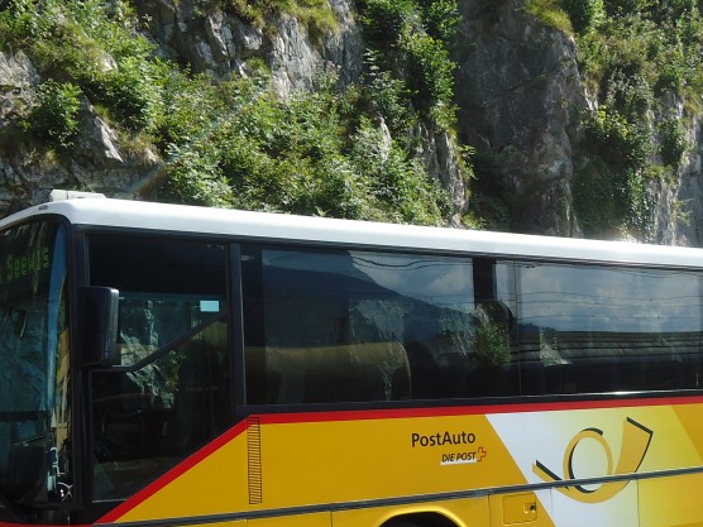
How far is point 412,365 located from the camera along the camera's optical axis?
24.5 ft

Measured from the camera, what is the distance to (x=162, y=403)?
643 centimetres

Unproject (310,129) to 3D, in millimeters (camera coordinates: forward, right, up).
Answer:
(21312, -780, 2609)

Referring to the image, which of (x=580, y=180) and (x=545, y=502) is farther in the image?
(x=580, y=180)

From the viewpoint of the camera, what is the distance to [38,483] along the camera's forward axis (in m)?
6.14

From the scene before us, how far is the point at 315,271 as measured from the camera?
721 cm

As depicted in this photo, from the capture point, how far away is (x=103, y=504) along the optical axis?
6.11 metres

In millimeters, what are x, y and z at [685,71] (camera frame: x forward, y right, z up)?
(29390, 9331, 5335)

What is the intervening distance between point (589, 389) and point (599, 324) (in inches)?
22.4

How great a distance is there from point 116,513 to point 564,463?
364cm

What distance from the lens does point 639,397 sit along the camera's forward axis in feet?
28.5

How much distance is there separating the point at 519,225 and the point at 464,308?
699 inches

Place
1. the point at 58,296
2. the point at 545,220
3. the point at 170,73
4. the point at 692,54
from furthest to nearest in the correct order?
1. the point at 692,54
2. the point at 545,220
3. the point at 170,73
4. the point at 58,296

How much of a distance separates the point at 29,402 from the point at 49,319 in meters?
0.52

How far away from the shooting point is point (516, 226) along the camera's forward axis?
2506 centimetres

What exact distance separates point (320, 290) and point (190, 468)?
59.8 inches

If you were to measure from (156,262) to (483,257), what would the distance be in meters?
2.61

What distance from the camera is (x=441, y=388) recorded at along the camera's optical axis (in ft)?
24.9

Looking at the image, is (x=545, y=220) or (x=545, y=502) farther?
(x=545, y=220)

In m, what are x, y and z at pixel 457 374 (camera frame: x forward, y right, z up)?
(7.69, 0.78, -0.82)

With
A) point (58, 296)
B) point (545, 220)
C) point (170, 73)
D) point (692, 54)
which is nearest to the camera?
point (58, 296)

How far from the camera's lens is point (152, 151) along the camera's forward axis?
61.9 feet

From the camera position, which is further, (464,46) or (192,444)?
(464,46)
